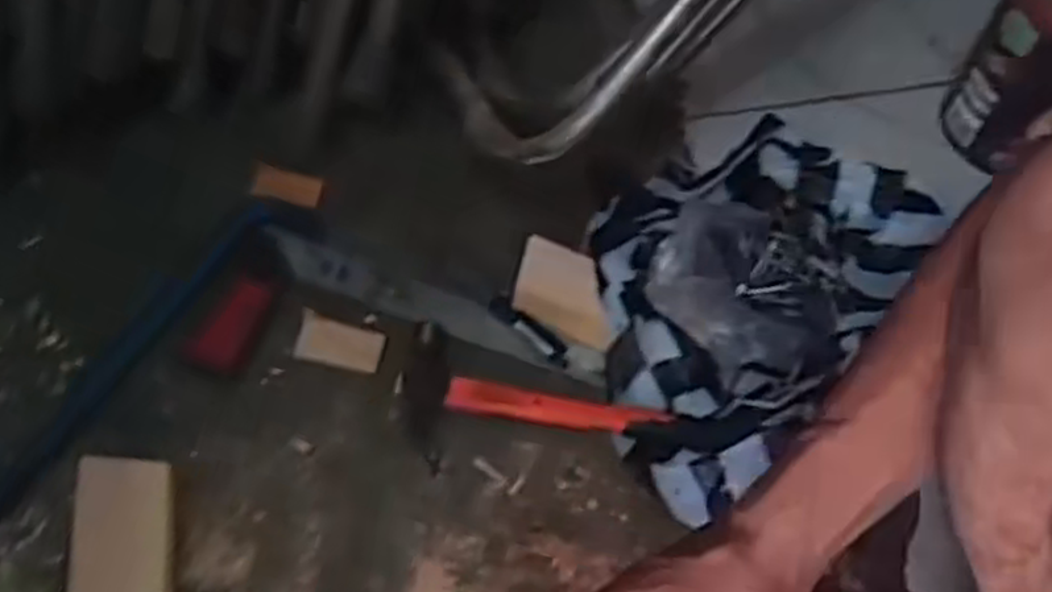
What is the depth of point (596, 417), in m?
0.618
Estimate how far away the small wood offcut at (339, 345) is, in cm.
66.0
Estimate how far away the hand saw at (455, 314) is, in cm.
69.3
